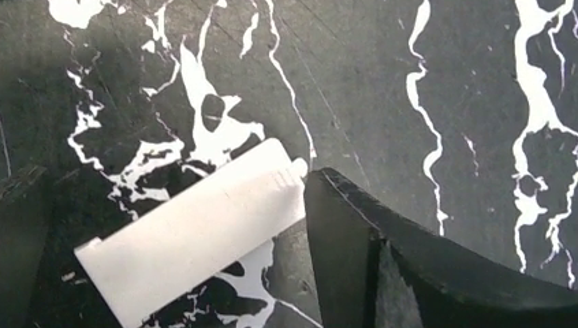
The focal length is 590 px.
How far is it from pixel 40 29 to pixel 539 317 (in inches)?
5.06

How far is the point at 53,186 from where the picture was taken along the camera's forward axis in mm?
148

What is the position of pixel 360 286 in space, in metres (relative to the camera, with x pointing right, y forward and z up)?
(0.011, 0.105, -0.020)

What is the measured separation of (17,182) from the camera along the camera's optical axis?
0.417 feet

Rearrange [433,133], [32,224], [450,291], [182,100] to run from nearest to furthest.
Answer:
1. [450,291]
2. [32,224]
3. [182,100]
4. [433,133]

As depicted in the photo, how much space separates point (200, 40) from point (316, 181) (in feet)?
0.159

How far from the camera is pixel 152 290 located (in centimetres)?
16.0

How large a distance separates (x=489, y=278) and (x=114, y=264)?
104mm

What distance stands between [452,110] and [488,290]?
111 mm

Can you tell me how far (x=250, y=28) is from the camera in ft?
0.514

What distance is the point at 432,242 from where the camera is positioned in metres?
0.101

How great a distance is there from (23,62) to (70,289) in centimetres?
6.1

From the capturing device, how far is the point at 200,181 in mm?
159

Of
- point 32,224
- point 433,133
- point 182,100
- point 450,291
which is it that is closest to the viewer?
point 450,291

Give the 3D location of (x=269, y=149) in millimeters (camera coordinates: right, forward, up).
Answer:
(-6, 164, 4)

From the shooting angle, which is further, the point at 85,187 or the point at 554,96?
the point at 554,96

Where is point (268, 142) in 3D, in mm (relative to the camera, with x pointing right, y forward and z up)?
(-6, 163, 6)

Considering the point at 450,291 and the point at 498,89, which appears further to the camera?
the point at 498,89

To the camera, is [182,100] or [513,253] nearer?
[182,100]

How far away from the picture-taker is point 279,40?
0.160m

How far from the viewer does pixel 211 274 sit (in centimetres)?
16.5

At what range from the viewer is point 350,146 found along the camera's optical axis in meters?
0.171

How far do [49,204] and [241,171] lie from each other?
0.168 ft
